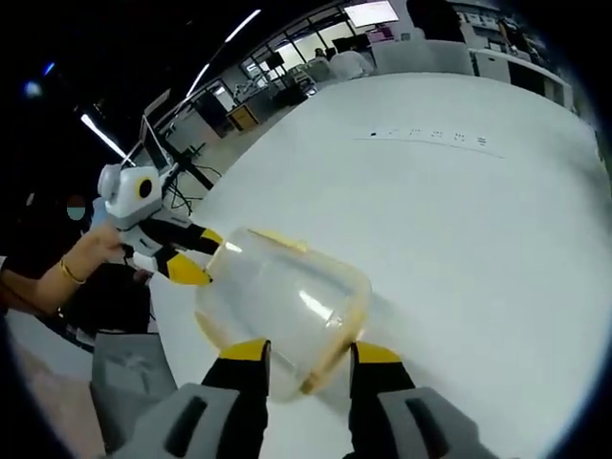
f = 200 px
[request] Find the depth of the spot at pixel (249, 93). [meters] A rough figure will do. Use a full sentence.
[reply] The spot at pixel (249, 93) appears at a camera distance of 3.69 meters.
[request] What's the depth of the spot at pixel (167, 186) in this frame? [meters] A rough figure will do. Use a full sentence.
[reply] The camera sees the spot at pixel (167, 186) at a depth of 0.61 meters.
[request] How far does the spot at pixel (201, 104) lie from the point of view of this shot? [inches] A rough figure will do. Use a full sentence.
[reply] From the viewpoint of this photo, the spot at pixel (201, 104) is 162 inches away.
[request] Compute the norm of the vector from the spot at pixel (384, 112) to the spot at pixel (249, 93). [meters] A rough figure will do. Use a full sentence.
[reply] distance from the spot at pixel (384, 112) to the spot at pixel (249, 93) is roughly 4.98 meters
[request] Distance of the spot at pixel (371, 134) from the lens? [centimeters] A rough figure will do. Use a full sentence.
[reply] Relative to the camera, the spot at pixel (371, 134) sits at a depth of 35 centimeters.
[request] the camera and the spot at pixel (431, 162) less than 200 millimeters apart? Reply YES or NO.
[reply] NO
